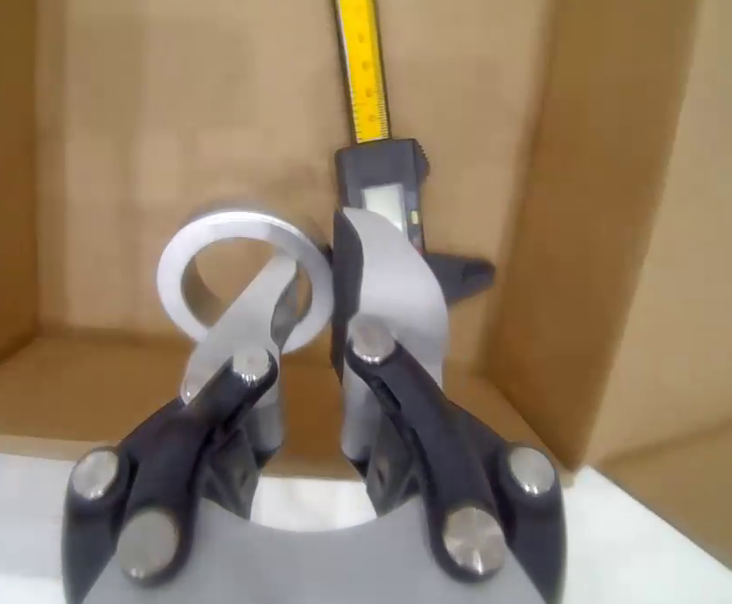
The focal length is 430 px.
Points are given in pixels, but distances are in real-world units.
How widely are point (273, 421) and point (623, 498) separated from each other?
0.247m

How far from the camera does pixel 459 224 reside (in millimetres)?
187

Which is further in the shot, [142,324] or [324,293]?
[142,324]

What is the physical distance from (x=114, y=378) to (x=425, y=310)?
4.85 inches

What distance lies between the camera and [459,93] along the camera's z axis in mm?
169

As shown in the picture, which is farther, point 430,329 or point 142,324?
point 142,324

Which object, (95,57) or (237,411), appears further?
(95,57)

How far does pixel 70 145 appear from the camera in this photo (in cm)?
15.0

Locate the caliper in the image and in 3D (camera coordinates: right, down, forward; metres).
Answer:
[349, 4], at (-0.006, -0.106, 0.142)

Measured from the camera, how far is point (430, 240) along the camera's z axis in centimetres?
18.7

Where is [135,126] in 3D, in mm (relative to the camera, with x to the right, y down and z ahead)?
(-91, -68, 152)

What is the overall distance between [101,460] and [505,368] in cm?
16.1

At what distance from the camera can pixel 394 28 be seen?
0.512 feet

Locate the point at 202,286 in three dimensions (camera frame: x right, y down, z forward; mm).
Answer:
(-54, -5, 134)

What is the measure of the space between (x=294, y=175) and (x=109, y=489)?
5.13 inches

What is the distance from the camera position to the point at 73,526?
0.211ft

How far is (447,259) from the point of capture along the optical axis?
0.180 m

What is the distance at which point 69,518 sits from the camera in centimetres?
6.5
